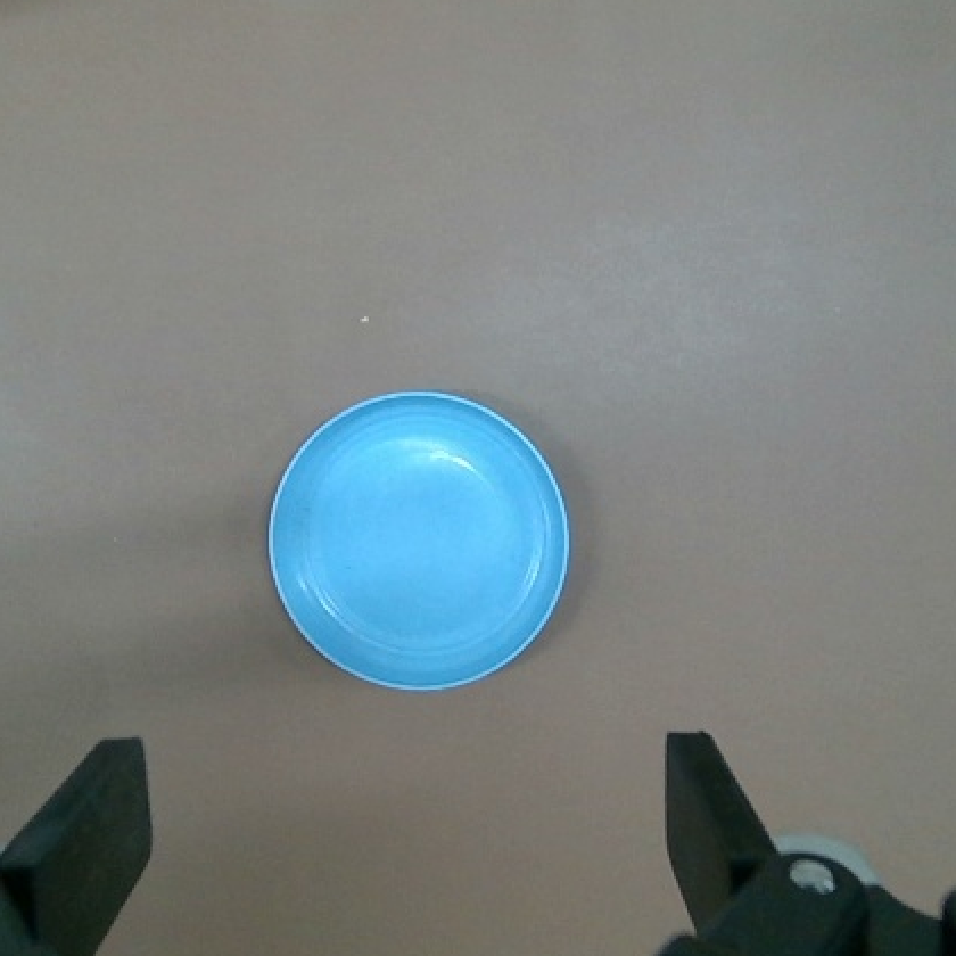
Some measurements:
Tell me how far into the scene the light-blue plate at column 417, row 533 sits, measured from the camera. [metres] 0.597 m
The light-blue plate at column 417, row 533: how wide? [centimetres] 19.9 cm
